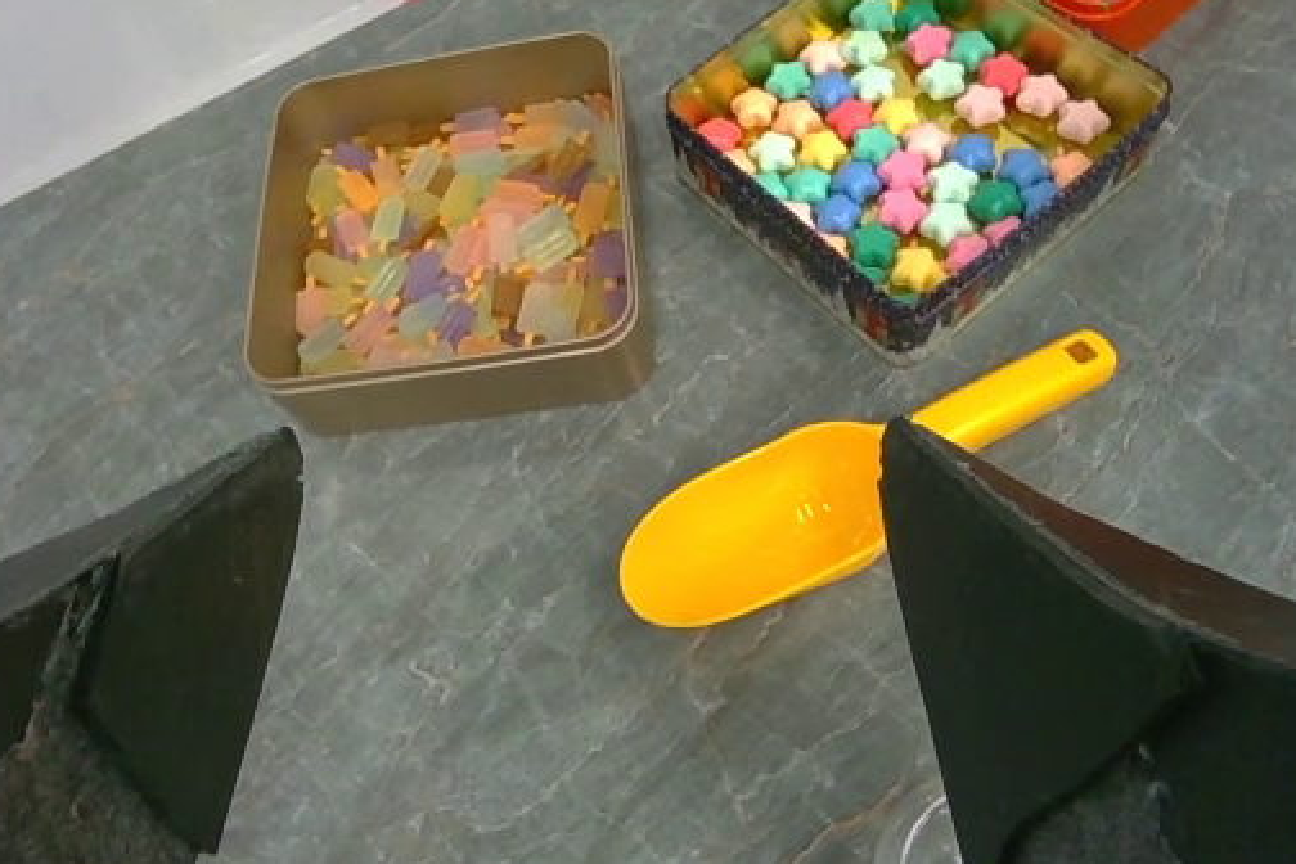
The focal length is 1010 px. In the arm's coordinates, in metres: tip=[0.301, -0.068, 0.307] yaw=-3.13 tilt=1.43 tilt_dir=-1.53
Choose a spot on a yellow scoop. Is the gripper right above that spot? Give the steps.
Yellow scoop: at (780, 523)
Where the gripper would land: (753, 749)
Error right in the image ≈ 0.019 m
Error up in the image ≈ 0.085 m
Image right, in the arm's axes = (cos(yaw), sin(yaw)) = (cos(-3.13), sin(-3.13)) = (-1.000, -0.012)
Image up, in the arm's axes = (-sin(yaw), cos(yaw)) = (0.012, -1.000)
Move = error right × image right + error up × image up = 0.019 × (-1.000, -0.012) + 0.085 × (0.012, -1.000) = (-0.018, -0.085) m
Goal = tip + move = (0.301, -0.068) + (-0.018, -0.085) = (0.283, -0.153) m
Distance to move = √((-0.018)² + (-0.085)²) = 0.087 m
Lined up (within 0.02 m)? 0.087 ≥ 0.02, so no
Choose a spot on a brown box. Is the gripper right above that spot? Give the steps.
Brown box: at (559, 68)
Where the gripper would land: (753, 749)
Error right in the image ≈ -0.070 m
Error up in the image ≈ 0.333 m
Image right, in the arm's axes = (cos(yaw), sin(yaw)) = (cos(-3.13), sin(-3.13)) = (-1.000, -0.012)
Image up, in the arm's axes = (-sin(yaw), cos(yaw)) = (0.012, -1.000)
Move = error right × image right + error up × image up = -0.070 × (-1.000, -0.012) + 0.333 × (0.012, -1.000) = (0.074, -0.332) m
Goal = tip + move = (0.301, -0.068) + (0.074, -0.332) = (0.375, -0.400) m
Distance to move = √(0.074² + (-0.332)²) = 0.340 m
Lined up (within 0.02 m)? 0.340 ≥ 0.02, so no
